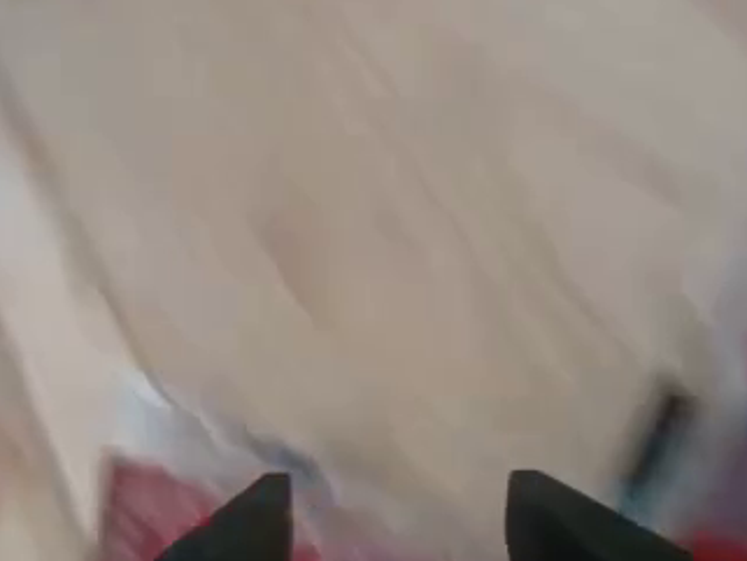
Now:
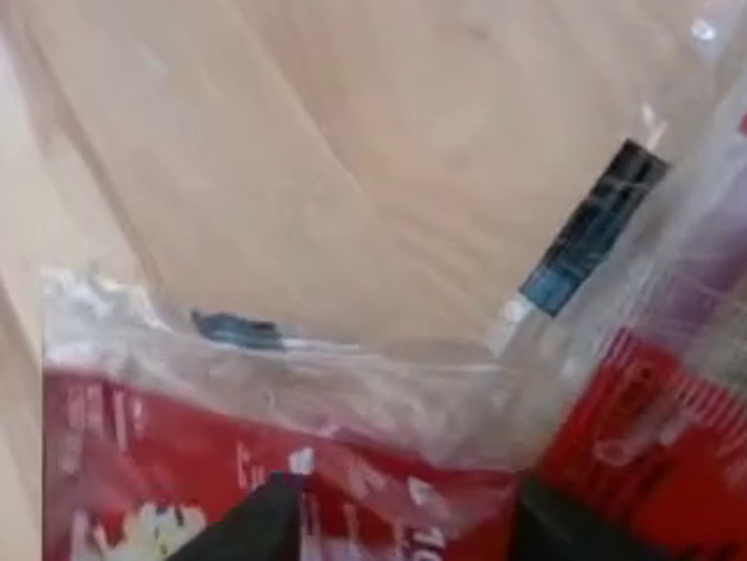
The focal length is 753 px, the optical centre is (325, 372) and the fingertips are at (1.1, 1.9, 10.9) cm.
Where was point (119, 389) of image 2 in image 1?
[176, 485]
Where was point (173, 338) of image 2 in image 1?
[228, 451]
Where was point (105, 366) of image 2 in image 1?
[166, 462]
